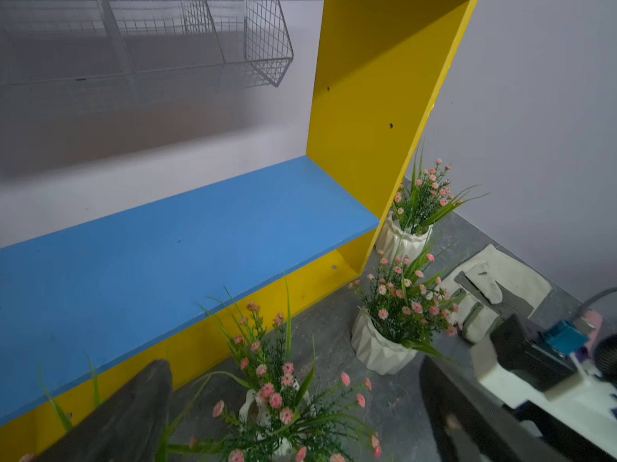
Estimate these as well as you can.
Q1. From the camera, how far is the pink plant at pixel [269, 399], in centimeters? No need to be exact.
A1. Its depth is about 22 cm.

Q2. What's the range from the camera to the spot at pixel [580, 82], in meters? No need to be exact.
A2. The depth is 0.49 m.

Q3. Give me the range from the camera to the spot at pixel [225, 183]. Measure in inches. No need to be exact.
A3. About 17 in from the camera.

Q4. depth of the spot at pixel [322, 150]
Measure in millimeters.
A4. It's about 461 mm away.

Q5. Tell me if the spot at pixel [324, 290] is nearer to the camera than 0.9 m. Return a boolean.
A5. true

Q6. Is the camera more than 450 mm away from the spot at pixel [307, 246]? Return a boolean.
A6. false

